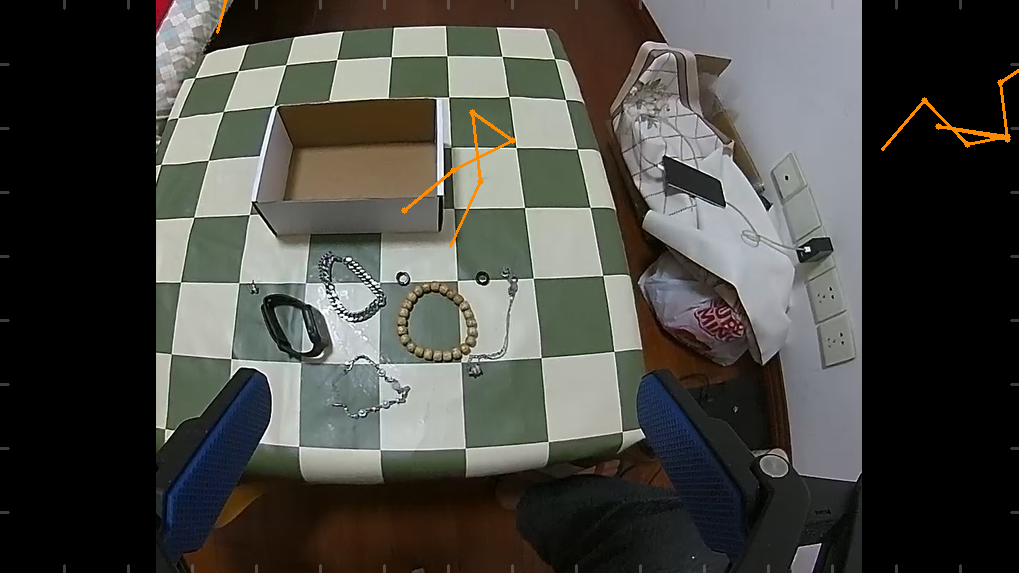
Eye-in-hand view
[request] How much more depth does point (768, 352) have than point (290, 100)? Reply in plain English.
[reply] Subtracting the depth of point (290, 100) from that of point (768, 352) gives 0.300 m.
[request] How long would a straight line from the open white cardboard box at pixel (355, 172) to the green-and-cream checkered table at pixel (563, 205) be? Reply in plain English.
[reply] The distance of the open white cardboard box at pixel (355, 172) from the green-and-cream checkered table at pixel (563, 205) is about 0.237 m.
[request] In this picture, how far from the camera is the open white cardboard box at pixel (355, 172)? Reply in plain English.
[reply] From the viewpoint of this photo, the open white cardboard box at pixel (355, 172) is 0.455 m away.
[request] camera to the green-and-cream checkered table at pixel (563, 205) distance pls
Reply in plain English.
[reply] From the viewpoint of this photo, the green-and-cream checkered table at pixel (563, 205) is 0.483 m away.
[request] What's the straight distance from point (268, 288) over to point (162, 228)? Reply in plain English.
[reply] The distance separating point (268, 288) and point (162, 228) is roughly 0.176 m.
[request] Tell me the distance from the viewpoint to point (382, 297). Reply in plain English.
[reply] The camera depth at point (382, 297) is 0.415 m.
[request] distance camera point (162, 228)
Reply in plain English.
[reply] The depth of point (162, 228) is 0.394 m.
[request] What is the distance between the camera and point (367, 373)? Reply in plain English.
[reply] The estimated depth of point (367, 373) from the camera is 0.391 m.
